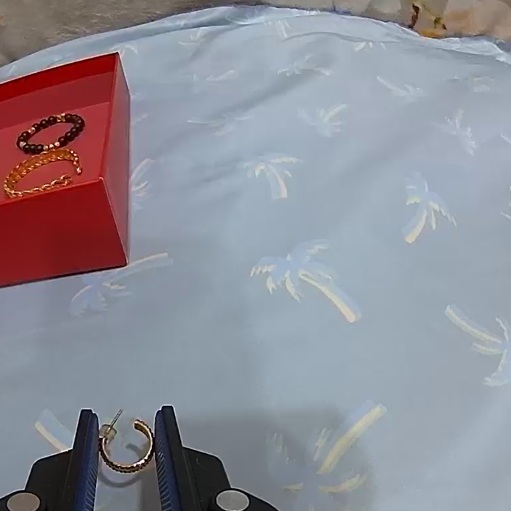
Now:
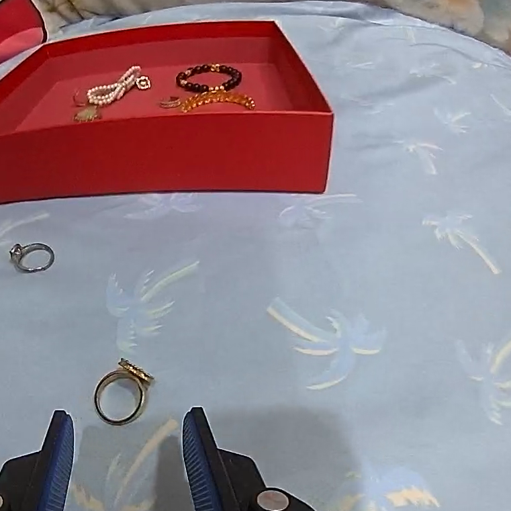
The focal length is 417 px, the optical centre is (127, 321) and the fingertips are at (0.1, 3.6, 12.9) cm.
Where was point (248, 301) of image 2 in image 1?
[17, 417]
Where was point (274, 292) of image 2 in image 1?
[44, 403]
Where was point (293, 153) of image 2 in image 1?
[82, 229]
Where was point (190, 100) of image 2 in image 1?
[18, 167]
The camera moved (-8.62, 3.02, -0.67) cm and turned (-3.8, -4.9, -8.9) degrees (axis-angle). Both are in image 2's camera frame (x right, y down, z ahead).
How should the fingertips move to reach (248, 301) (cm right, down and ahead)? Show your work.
Same point in image 1: (17, 417)
Lens distortion: small
With the camera's turn undone = (17, 417) rotated by (3.8, 4.9, 8.9) degrees = (44, 372)
Disparity in x = 44 − 248 = -204 px
Pixels from centre = 44 − 127 = -83 px
Depth = (focal length × move right − pixels from centre × move ahead) ÷ disparity = (417 × (-8.62) − (-83) × (-0.67)) ÷ (-204) = (-3594.54 − 55.61) ÷ (-204) = -3650.15 ÷ (-204) = 17.9 cm
Right of the camera ≈ 5.4 cm
Down from the camera ≈ -0.9 cm
From the fingertips = (right, down, depth) − fingertips = (5.4, -0.9, 17.9) − (0.1, 3.6, 12.9) = (5.3, -4.5, 5.0) cm
Between the fingers? no
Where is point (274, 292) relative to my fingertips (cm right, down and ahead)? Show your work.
Same point in image 1: (44, 403)
Lens distortion: small
With the camera's turn undone = (44, 403) rotated by (3.8, 4.9, 8.9) degrees = (72, 363)
Disparity in x = 72 − 274 = -202 px
Pixels from centre = 72 − 127 = -55 px
Depth = (focal length × move right − pixels from centre × move ahead) ÷ disparity = (417 × (-8.62) − (-55) × (-0.67)) ÷ (-202) = (-3594.54 − 36.85) ÷ (-202) = -3631.39 ÷ (-202) = 18.0 cm
Right of the camera ≈ 6.6 cm
Down from the camera ≈ -1.3 cm
From the fingertips = (right, down, depth) − fingertips = (6.6, -1.3, 18.0) − (0.1, 3.6, 12.9) = (6.5, -4.9, 5.1) cm
Between the fingers? no
